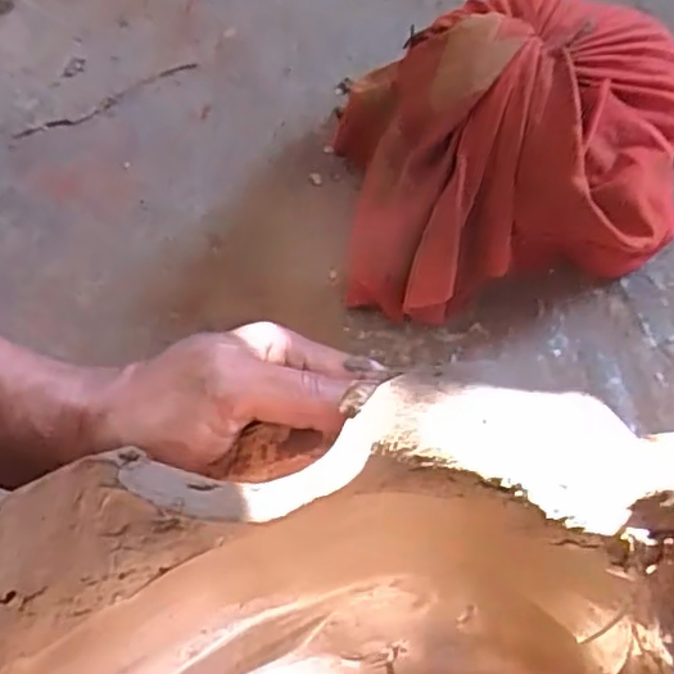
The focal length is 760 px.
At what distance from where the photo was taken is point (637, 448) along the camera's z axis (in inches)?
10.34

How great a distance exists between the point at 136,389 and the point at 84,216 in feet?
0.845

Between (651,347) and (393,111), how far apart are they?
0.666ft

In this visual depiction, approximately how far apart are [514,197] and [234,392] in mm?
223

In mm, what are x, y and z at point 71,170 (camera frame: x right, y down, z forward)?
(-177, -111, 511)

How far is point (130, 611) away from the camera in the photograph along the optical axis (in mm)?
288

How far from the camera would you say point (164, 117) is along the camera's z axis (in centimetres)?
52.7

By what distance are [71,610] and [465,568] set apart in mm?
152

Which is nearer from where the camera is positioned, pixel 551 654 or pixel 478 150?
pixel 551 654

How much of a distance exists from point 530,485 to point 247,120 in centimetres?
35.5

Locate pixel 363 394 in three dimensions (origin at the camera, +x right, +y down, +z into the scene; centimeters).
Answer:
(1.0, 2.0, 26.6)

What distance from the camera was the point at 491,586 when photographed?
1.027ft

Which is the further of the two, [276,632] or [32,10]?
[32,10]

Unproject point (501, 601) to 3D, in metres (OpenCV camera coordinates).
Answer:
(0.069, 0.111, 0.316)

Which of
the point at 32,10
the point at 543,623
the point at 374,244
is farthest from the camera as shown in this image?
the point at 32,10

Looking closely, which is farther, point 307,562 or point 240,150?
point 240,150

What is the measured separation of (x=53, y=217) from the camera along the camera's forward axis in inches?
19.39

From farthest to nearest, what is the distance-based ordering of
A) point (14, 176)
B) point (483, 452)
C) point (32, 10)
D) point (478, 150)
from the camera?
point (32, 10) → point (14, 176) → point (478, 150) → point (483, 452)

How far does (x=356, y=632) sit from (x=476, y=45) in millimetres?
301

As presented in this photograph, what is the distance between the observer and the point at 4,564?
0.836 ft

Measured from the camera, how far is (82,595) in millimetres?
268

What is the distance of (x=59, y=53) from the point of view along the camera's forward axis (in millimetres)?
554

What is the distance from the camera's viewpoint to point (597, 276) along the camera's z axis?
451 mm
